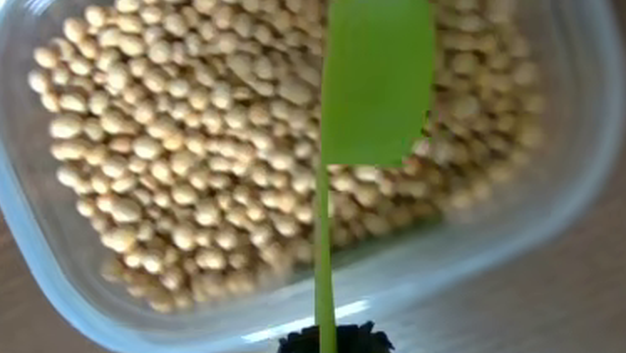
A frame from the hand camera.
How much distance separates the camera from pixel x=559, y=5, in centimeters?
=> 12.8 centimeters
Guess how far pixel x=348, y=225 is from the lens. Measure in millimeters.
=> 156 millimeters
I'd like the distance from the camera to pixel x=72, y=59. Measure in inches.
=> 6.3 inches
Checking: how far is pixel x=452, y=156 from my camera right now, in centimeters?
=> 15.7 centimeters
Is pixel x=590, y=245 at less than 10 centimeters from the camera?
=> No
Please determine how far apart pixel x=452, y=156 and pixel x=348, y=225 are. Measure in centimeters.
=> 3.6 centimeters
